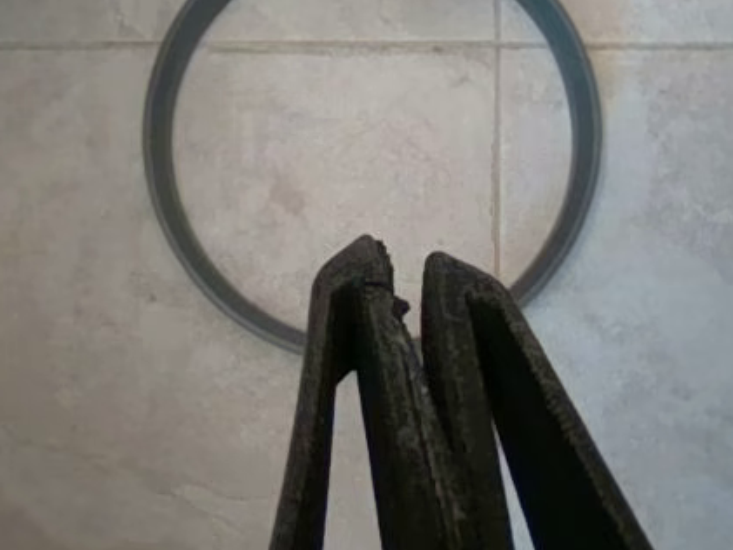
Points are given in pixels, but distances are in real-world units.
How distant is the spot at (70, 235) from the spot at (202, 67)? A rough figure will do. Reply in plain English.
The segment joining the spot at (202, 67) and the spot at (70, 235) has a length of 12 cm.
Does the gap between the lens and the spot at (89, 295) exceed 200 cm? (Y/N)
N
What's the distance to the spot at (202, 67) from the camera position? A rough figure will do. Reply in plain English.
Looking through the camera, the spot at (202, 67) is about 64 cm away.
Range to the spot at (712, 401)? A rough figure will do. Reply in plain English.
The z-distance from the camera to the spot at (712, 401) is 63 cm.
please estimate depth for the spot at (723, 37)
A rough figure will do. Reply in plain English.
The distance between the lens and the spot at (723, 37) is 64 cm.
Can you tell how far the spot at (70, 235) is from the camera? A rough figure will do. Reply in plain English.
The depth at the spot at (70, 235) is 64 cm.
